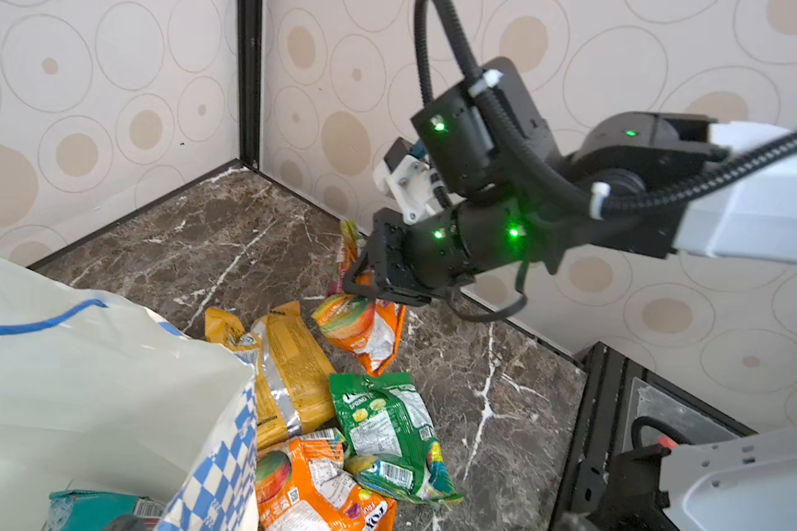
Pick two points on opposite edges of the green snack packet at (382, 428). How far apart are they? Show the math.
Actual size ≈ 14.3 cm
Edge pixels: (360, 374), (412, 501)
Size in pixels = √((412 - 360)² + (501 - 374)²) = 137 px
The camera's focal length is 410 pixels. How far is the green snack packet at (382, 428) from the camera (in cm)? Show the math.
Distance = focal length · actual size / size in pixels = 410 · 14.3 / 137 = 42.8 cm
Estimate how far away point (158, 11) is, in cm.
57.6
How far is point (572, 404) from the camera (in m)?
0.58
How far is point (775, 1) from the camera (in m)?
0.39
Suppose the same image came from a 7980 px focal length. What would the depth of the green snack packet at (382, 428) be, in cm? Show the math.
Distance = focal length · actual size / size in pixels = 7980 · 14.3 / 137 = 832.9 cm
